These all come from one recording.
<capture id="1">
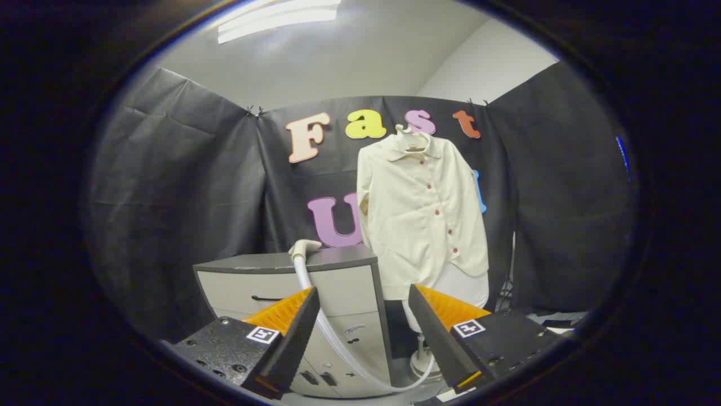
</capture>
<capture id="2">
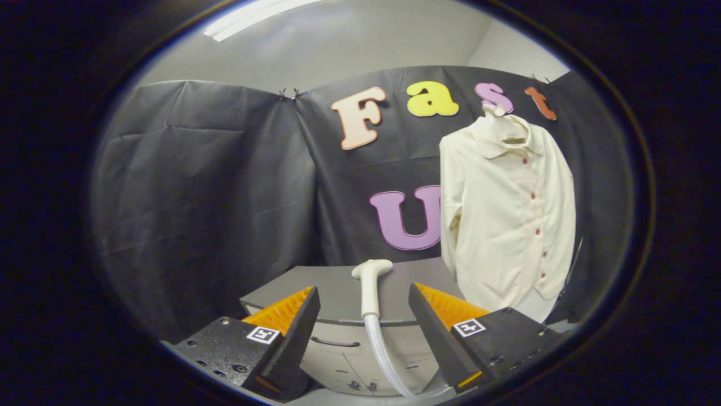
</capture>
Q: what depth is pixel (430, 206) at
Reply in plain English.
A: I'd say 695 millimeters.
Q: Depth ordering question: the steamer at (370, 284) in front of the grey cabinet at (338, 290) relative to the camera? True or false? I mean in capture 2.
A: true
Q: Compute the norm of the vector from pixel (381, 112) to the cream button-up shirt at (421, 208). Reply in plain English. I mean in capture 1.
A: Somewhere around 773 millimeters.
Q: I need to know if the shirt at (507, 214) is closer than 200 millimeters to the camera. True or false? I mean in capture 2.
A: false
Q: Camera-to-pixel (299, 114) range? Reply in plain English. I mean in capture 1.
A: Approximately 888 millimeters.
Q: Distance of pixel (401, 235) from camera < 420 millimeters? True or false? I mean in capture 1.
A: false
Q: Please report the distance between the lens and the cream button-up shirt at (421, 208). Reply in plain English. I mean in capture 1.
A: The depth is 549 millimeters.
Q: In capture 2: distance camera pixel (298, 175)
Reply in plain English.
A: Estimated at 691 millimeters.
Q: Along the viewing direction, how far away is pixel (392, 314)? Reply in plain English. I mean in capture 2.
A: It's about 277 millimeters away.
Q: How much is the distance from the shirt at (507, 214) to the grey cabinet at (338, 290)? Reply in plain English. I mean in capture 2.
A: About 445 millimeters.
